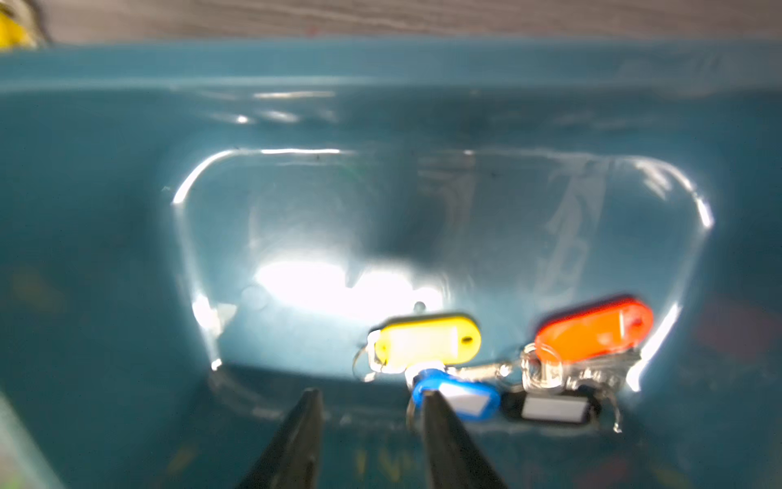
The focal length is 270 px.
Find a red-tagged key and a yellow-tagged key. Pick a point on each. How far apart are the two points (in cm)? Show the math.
Red-tagged key: pixel (592, 331), depth: about 12.4 cm
Yellow-tagged key: pixel (428, 338), depth: about 13.1 cm
Gap in the image plane: about 7.3 cm
Depth gap = 13.1 - 12.4 = 0.7 cm
Distance = sqrt(gap in the image plane^2 + depth gap^2) = sqrt(7.3^2 + 0.7^2) = 7.3 cm
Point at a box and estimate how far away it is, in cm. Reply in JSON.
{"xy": [381, 127], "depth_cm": 10.1}
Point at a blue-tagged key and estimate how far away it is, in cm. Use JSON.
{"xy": [461, 393], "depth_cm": 14.0}
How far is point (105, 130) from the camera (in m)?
0.085
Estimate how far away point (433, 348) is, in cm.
13.3
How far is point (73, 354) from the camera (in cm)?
8.9
